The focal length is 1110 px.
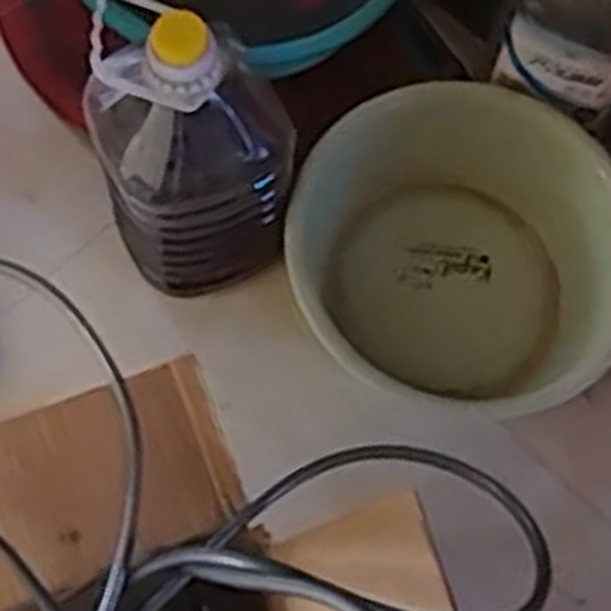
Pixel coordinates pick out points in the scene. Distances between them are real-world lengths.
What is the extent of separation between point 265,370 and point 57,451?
30.9 cm

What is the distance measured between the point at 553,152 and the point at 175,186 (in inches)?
14.22

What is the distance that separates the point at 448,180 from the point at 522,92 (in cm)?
11.4

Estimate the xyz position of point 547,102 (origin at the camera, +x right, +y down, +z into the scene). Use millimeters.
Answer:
(219, -184, 997)

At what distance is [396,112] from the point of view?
1.05 m

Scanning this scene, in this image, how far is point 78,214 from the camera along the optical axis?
42.32 inches

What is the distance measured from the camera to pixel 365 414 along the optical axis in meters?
1.01

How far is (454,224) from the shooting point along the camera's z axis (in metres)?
1.06

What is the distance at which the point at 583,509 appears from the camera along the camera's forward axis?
1.00 m

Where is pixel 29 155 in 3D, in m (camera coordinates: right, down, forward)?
(-0.274, -0.149, 1.095)

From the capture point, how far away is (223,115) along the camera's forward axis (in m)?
0.81

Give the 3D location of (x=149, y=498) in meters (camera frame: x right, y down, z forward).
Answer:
(-0.102, 0.125, 0.733)

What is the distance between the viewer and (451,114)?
103.4 cm

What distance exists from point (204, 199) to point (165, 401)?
0.588ft

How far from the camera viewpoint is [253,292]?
104.9cm

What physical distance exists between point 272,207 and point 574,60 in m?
0.29

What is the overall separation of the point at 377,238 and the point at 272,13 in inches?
9.68

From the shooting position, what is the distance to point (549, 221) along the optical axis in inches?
40.86
